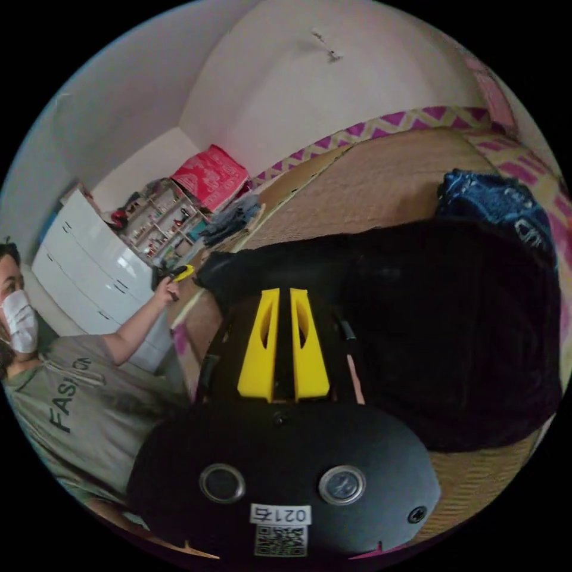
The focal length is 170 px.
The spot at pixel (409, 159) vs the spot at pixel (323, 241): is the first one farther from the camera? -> Yes.
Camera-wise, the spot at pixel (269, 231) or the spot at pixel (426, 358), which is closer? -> spot at pixel (426, 358)
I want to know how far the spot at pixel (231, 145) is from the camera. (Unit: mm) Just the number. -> 2188
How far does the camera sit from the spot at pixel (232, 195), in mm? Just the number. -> 2646
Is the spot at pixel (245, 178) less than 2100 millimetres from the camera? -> No.
